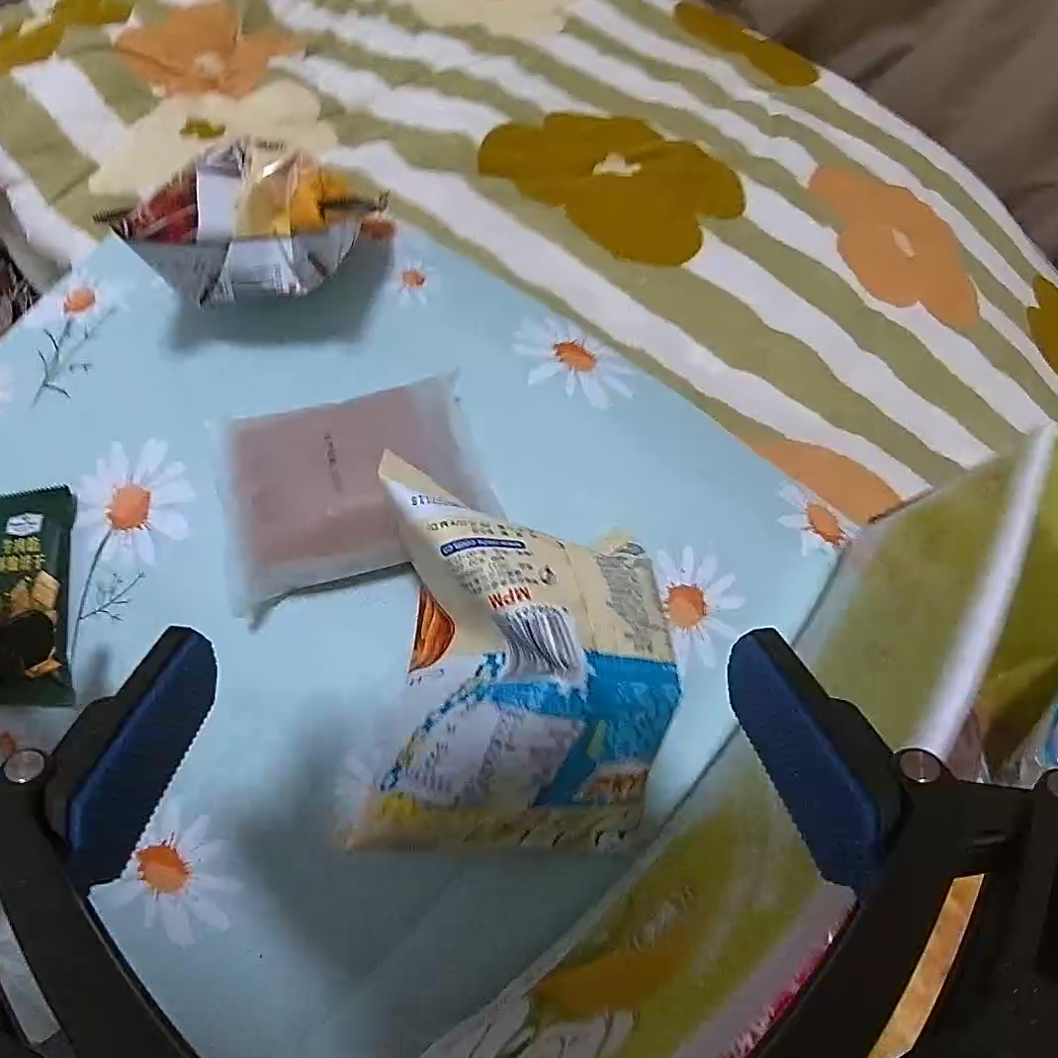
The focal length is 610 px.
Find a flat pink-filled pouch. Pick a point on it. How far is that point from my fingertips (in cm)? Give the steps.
Where the fingertips would meet: at (475, 628), depth ≈ 12.9 cm
Flat pink-filled pouch: at (330, 494), depth ≈ 20.8 cm
Ahead = object depth - fingertip depth = 20.8 - 12.9 = 7.9 cm
Right of the fingertips ≈ -5.0 cm
Down from the fingertips ≈ -2.5 cm
Straight-line distance = sqrt(ahead^2 + right^2 + down^2) = sqrt(7.9^2 + (-5.0)^2 + (-2.5)^2) = 9.7 cm
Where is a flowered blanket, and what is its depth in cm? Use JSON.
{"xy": [617, 114], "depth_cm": 65.0}
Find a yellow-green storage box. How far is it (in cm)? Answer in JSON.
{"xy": [963, 578], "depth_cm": 12.4}
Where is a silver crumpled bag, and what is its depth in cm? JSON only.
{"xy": [251, 242], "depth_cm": 22.4}
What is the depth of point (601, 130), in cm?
62.9
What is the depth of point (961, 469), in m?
0.48
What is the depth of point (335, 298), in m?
0.28
